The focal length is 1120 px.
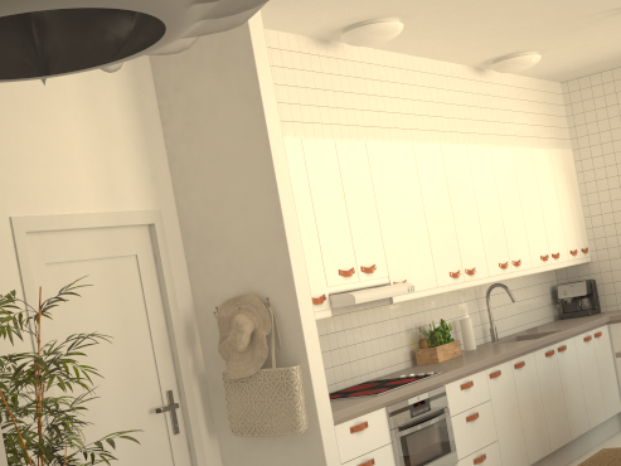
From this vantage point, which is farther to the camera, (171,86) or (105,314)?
(171,86)

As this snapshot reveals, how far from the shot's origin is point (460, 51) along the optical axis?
7398mm

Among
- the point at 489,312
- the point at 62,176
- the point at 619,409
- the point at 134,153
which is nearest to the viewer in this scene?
the point at 62,176

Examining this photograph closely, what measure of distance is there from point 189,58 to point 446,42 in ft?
7.18

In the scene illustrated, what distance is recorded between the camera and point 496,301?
8522mm

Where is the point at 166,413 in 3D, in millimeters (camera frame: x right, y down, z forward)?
(-677, 852, 5212)

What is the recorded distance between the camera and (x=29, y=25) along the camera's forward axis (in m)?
0.87

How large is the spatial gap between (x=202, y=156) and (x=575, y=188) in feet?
16.0

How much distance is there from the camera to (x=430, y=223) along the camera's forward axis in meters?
7.05

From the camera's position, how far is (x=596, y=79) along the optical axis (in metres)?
9.41

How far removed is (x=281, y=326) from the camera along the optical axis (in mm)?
5207

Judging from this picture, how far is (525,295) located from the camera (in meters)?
9.02

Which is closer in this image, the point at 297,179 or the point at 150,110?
the point at 150,110

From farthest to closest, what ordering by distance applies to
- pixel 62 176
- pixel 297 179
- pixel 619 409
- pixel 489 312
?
pixel 619 409 > pixel 489 312 > pixel 297 179 > pixel 62 176

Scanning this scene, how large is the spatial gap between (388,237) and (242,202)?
1505mm

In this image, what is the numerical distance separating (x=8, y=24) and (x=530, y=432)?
678 centimetres

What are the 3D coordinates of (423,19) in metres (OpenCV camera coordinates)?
(0.63, -1.18, 6.31)

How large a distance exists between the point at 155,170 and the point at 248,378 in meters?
1.11

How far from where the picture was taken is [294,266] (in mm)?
5177

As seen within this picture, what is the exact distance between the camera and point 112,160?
17.0 feet

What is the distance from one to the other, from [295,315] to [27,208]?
1.31 meters

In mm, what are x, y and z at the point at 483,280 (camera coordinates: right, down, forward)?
(1168, 323, 7580)
